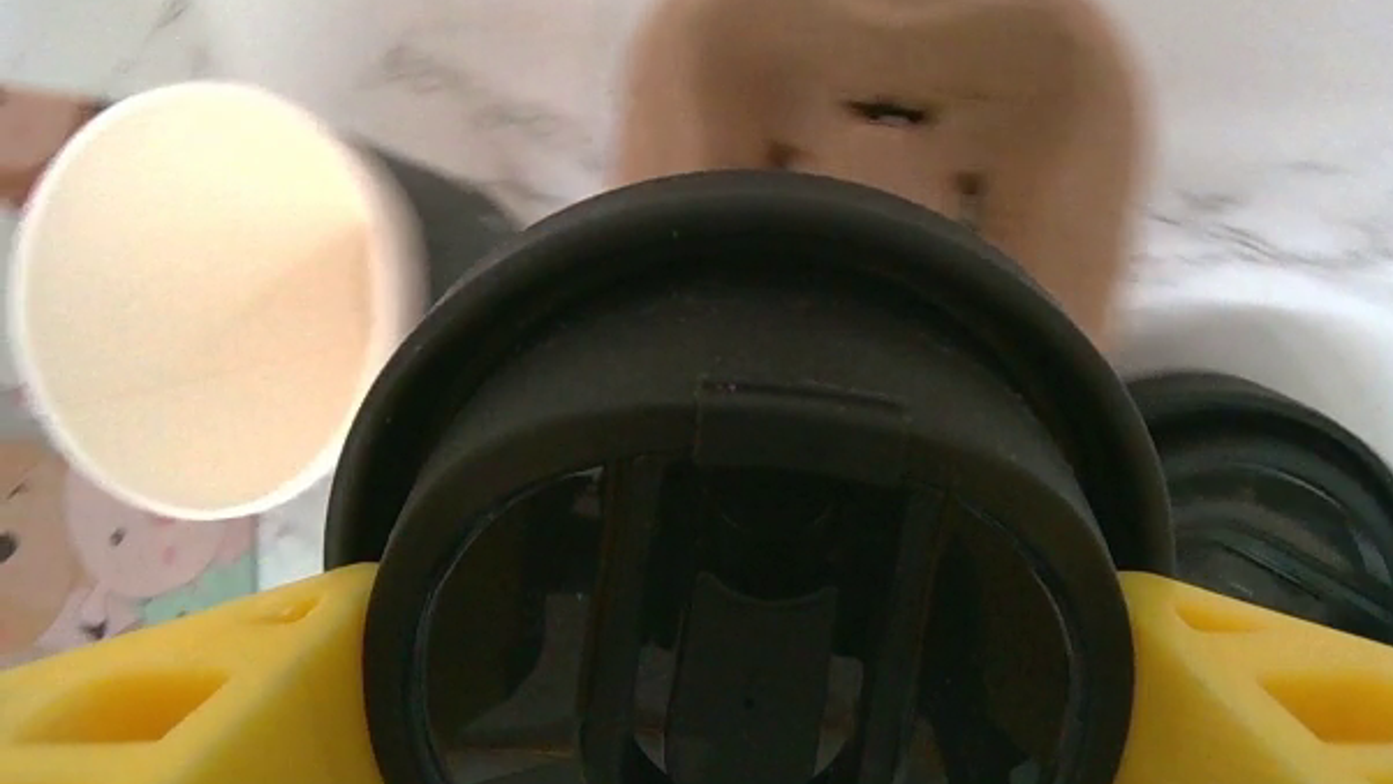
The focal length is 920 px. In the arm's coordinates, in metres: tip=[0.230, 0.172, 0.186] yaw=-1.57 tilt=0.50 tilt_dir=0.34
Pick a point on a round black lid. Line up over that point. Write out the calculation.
Round black lid: at (753, 470)
Going straight down, the gripper lands at: (744, 612)
Offset right in the image ≈ 0.004 m
Offset up in the image ≈ 0.019 m
Image right, in the arm's axes = (cos(yaw), sin(yaw)) = (cos(-1.57), sin(-1.57)) = (0.001, -1.000)
Image up, in the arm's axes = (-sin(yaw), cos(yaw)) = (1.000, 0.001)
Move = offset right · image right + offset up · image up = 0.004 · (0.001, -1.000) + 0.019 · (1.000, 0.001) = (0.019, -0.004) m
New position = tip + move = (0.230, 0.172) + (0.019, -0.004) = (0.249, 0.168) m
Distance to move = √(0.019² + (-0.004)²) = 0.019 m
Lined up to begin with (within 0.02 m)? 0.019 < 0.02, so yes
